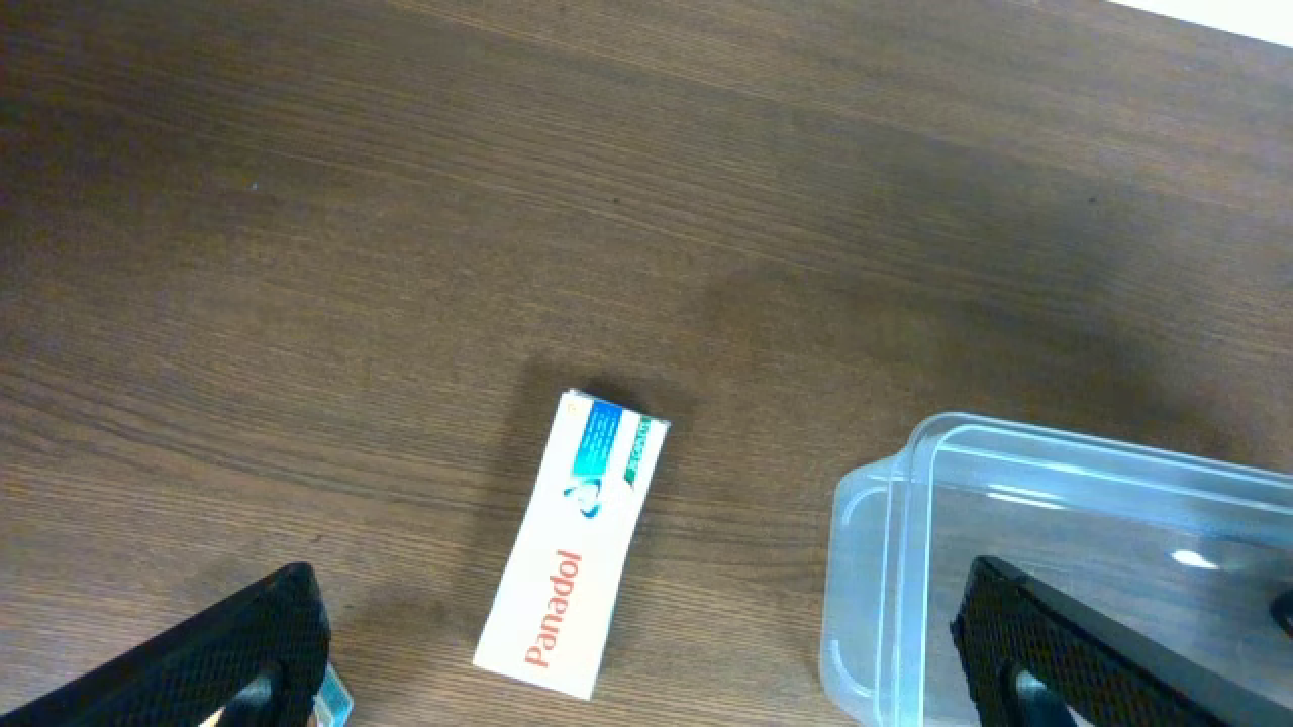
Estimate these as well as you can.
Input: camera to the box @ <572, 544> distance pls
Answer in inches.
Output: approx. 11.0in
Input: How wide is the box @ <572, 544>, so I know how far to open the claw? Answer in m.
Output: approx. 0.047m
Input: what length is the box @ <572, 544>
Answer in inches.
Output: approx. 4.8in
